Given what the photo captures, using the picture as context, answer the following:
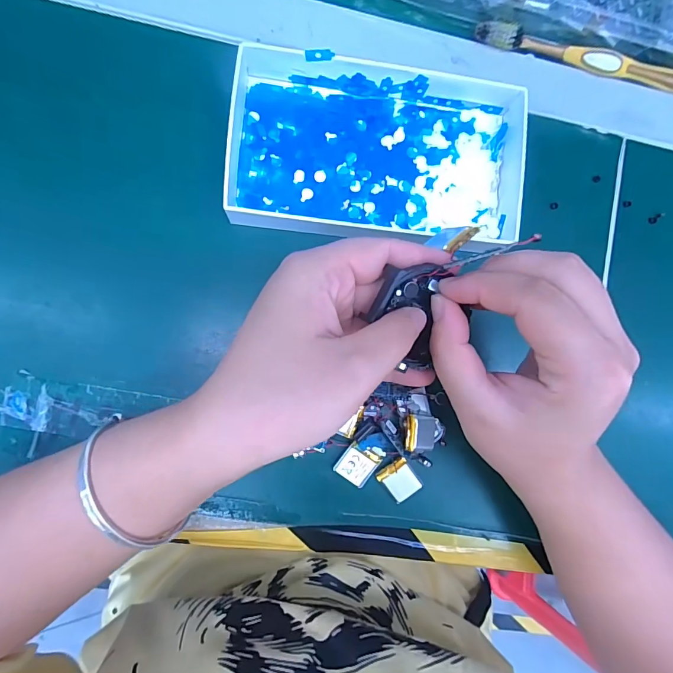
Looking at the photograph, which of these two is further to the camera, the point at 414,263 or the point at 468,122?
the point at 468,122

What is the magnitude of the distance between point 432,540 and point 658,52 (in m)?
0.379

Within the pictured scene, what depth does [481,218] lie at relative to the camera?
10.31 inches

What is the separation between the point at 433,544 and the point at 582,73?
1.087ft

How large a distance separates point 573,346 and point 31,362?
279 mm

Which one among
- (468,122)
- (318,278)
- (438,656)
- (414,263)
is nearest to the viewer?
(318,278)

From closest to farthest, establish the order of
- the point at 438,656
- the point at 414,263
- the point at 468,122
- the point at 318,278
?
the point at 318,278
the point at 414,263
the point at 438,656
the point at 468,122

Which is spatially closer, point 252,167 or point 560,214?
point 252,167

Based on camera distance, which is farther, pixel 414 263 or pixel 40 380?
pixel 40 380

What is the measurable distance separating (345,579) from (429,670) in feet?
0.326

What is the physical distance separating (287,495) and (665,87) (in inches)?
15.14

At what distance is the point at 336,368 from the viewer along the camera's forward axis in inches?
5.95

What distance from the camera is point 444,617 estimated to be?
1.021 ft

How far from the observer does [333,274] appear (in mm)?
168

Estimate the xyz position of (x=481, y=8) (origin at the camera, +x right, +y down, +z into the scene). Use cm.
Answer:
(10.0, -22.6, 28.0)

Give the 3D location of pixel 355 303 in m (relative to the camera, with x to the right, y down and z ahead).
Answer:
(0.009, -0.015, 0.190)

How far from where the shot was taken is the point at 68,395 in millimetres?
237

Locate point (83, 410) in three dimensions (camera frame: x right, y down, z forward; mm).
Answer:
(-148, 43, 237)

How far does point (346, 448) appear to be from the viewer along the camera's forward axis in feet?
0.817

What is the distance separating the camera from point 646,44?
0.937 feet

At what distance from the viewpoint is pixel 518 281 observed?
0.529 feet

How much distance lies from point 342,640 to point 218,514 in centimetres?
9.9

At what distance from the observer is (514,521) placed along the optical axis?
0.260m
